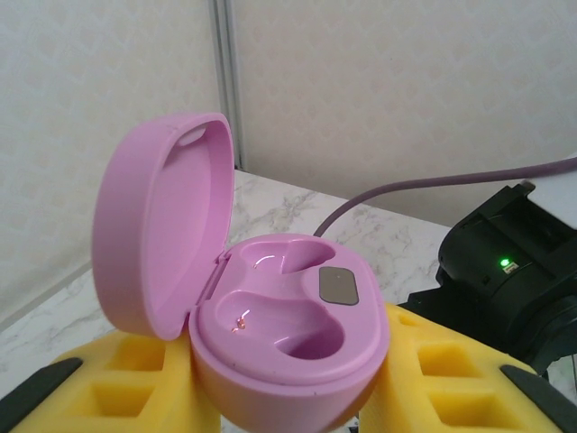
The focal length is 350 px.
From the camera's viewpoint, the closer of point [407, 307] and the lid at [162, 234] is the lid at [162, 234].
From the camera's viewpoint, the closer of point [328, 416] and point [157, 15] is point [328, 416].
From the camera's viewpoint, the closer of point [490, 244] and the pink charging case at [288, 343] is the pink charging case at [288, 343].
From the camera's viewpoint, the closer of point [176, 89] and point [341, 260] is point [341, 260].
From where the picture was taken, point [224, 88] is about 82 cm away.
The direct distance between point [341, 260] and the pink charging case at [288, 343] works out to 3 cm.
